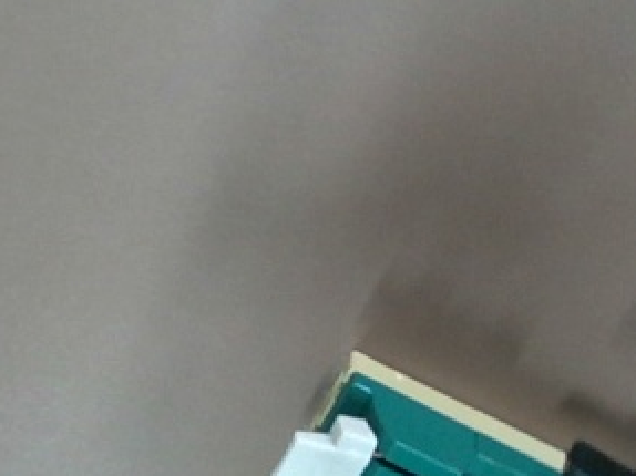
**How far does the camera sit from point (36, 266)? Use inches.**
13.3 inches

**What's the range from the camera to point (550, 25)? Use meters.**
0.287 meters

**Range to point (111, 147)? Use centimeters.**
31.7 centimeters

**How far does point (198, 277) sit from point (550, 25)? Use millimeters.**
158 millimeters

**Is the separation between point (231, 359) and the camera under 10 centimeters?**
nope

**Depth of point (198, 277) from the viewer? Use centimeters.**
33.2 centimeters

